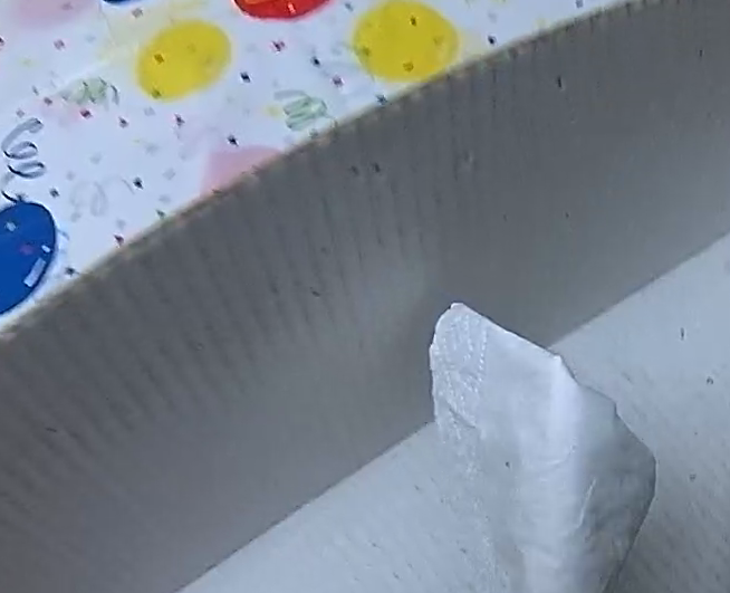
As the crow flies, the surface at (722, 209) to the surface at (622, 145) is 68 millimeters.
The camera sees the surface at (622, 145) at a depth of 169 millimeters.
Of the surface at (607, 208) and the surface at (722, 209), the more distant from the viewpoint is the surface at (722, 209).
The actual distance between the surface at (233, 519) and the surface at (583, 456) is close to 94 millimeters.
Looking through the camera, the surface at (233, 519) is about 187 millimeters away.
